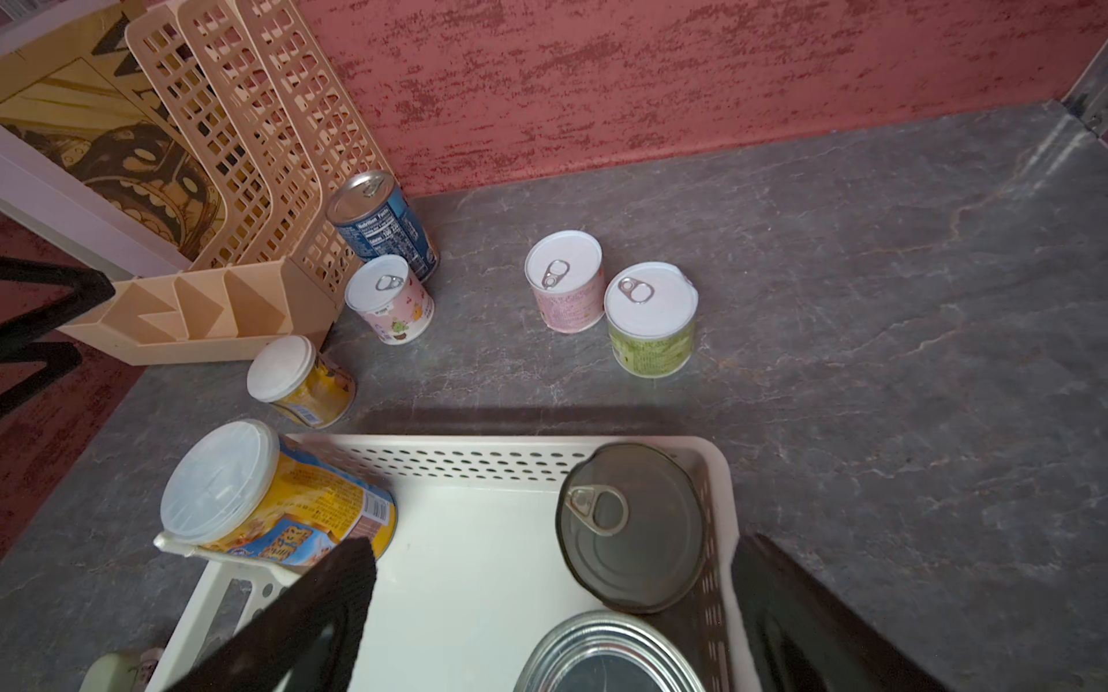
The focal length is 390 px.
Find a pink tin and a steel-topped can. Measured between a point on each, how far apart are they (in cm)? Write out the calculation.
Pink tin: at (563, 270), depth: about 36.7 cm
Steel-topped can: at (371, 214), depth: about 41.2 cm
Gap across the image: about 21.1 cm
Depth gap = 41.2 - 36.7 = 4.5 cm
Straight-line distance = sqrt(gap across the image^2 + depth gap^2) = sqrt(21.1^2 + 4.5^2) = 21.6 cm
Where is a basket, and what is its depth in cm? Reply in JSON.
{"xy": [475, 589], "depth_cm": 29.2}
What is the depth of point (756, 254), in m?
0.397
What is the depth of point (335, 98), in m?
0.527
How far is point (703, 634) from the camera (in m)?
0.238
